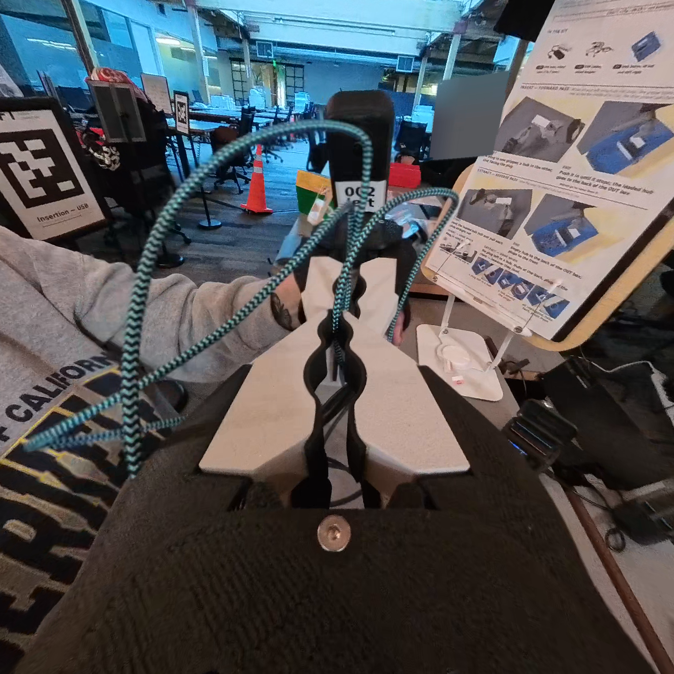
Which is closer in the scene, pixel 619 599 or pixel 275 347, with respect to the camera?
pixel 275 347

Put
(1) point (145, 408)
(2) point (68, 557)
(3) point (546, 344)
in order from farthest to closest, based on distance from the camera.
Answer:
1. (3) point (546, 344)
2. (1) point (145, 408)
3. (2) point (68, 557)

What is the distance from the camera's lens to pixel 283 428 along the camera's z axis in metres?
0.07

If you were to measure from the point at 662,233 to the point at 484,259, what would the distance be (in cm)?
21.7

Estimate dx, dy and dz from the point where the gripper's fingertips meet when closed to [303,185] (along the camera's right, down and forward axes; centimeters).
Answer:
(-13.7, -60.3, 99.3)

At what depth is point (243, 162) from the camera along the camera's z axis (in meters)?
4.07

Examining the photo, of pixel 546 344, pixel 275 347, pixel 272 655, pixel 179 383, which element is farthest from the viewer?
pixel 179 383

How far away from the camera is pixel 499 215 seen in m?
0.50

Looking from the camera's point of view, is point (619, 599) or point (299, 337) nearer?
point (299, 337)

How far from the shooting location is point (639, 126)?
0.36 metres

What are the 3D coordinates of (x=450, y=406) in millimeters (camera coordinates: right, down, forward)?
(32, 20, 80)

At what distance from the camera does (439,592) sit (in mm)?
43

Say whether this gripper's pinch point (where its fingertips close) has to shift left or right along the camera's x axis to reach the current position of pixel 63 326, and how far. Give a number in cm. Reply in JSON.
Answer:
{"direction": "left", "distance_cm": 32.9}

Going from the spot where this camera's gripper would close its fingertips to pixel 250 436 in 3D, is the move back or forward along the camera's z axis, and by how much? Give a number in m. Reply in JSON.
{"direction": "back", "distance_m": 0.081}

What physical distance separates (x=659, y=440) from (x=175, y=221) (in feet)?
13.21

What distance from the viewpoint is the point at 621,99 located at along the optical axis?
37.3 centimetres

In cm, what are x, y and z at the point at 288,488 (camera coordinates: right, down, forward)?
(-1.3, 3.9, 7.3)

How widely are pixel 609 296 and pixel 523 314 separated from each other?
0.351 feet

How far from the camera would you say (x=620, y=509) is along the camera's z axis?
15.80 inches

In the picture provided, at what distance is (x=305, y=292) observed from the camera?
182 millimetres

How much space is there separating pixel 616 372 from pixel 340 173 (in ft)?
7.54

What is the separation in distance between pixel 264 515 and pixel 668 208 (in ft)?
1.80

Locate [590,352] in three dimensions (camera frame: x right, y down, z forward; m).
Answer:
(1.659, 0.104, 1.849)

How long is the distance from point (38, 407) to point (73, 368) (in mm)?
53

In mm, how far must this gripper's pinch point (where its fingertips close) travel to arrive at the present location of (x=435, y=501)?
108

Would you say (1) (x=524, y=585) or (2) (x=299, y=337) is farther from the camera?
(2) (x=299, y=337)

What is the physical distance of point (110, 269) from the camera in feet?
1.31
